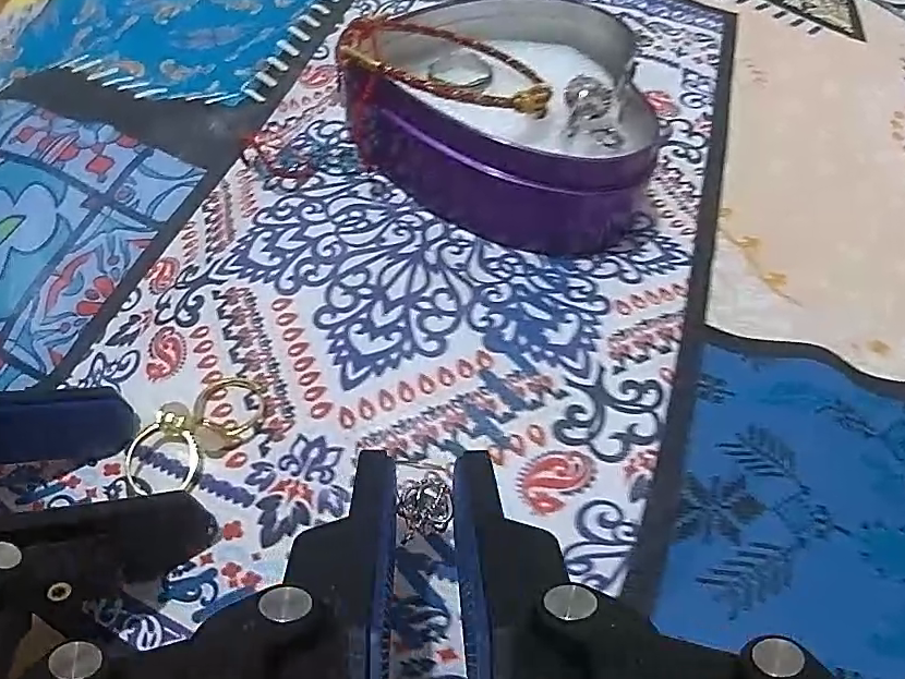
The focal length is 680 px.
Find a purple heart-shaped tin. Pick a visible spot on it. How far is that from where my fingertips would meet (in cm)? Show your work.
Where the fingertips would meet: pixel (415, 493), depth: about 12.9 cm
Purple heart-shaped tin: pixel (504, 137), depth: about 17.1 cm
Forward = object depth - fingertip depth = 17.1 - 12.9 = 4.2 cm
Right of the fingertips: about 2.3 cm
Down from the fingertips: about -8.1 cm
Straight-line distance = sqrt(forward^2 + right^2 + down^2) = sqrt(4.2^2 + 2.3^2 + (-8.1)^2) = 9.4 cm
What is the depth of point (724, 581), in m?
0.113
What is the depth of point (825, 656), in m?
0.096
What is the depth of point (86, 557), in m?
0.109
